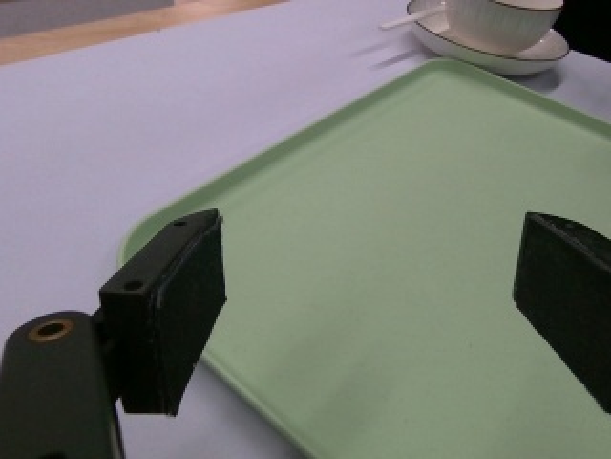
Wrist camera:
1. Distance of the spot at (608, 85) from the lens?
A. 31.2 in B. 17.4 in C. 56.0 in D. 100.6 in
B
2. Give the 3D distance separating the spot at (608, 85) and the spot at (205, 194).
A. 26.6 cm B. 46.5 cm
B
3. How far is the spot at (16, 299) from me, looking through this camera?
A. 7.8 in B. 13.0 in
A
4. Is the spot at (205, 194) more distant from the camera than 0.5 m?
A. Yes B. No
B
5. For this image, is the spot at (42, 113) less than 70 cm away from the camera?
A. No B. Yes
B
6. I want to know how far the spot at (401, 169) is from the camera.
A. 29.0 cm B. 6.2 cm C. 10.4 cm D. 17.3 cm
A
